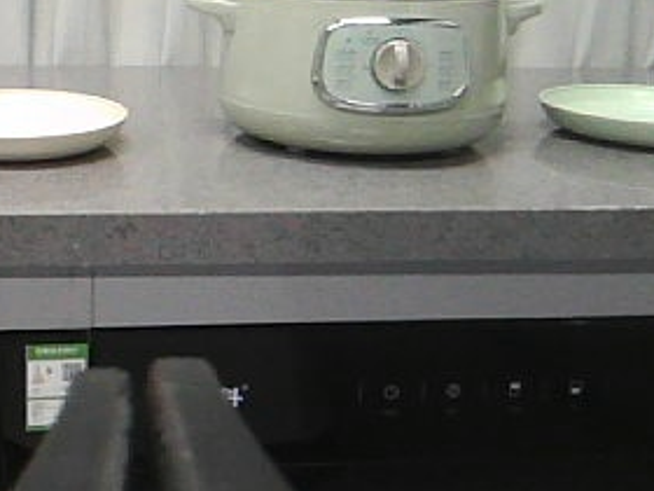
From where the picture was taken, the surface at column 82, row 234 is about 77 centimetres away.
From where the picture was taken, the surface at column 26, row 398 is about 81 centimetres away.
From where the picture was taken, the surface at column 307, row 288 is about 83 centimetres away.
From where the picture was taken, the surface at column 12, row 249 is about 76 centimetres away.
From where the picture was taken, the surface at column 136, row 249 is about 78 centimetres away.
From where the picture was taken, the surface at column 510, row 204 is about 85 centimetres away.
In camera coordinates, the surface at column 59, row 461 has a depth of 10 centimetres.
